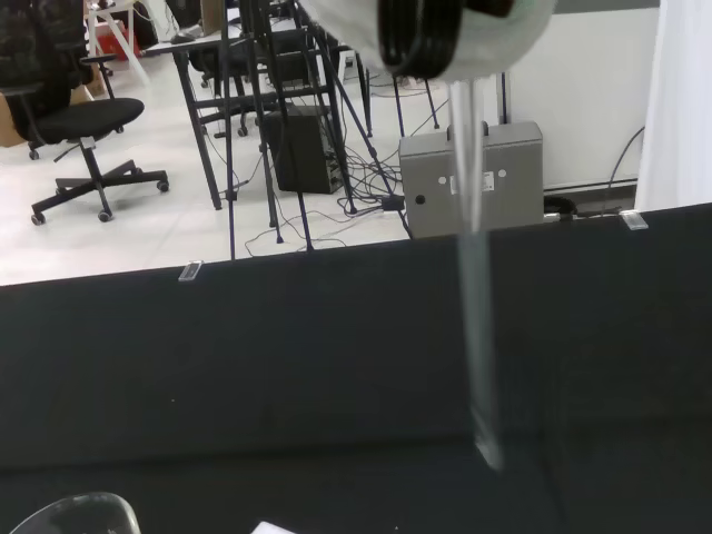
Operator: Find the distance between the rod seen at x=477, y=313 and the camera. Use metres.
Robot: approximately 0.6 metres
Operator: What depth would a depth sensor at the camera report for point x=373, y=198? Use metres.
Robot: approximately 2.9 metres
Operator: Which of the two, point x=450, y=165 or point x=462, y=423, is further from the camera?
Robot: point x=450, y=165
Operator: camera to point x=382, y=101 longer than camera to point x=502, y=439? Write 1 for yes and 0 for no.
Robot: 1
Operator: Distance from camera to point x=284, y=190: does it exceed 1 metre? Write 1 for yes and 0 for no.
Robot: 1
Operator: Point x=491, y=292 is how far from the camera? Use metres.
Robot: approximately 0.7 metres
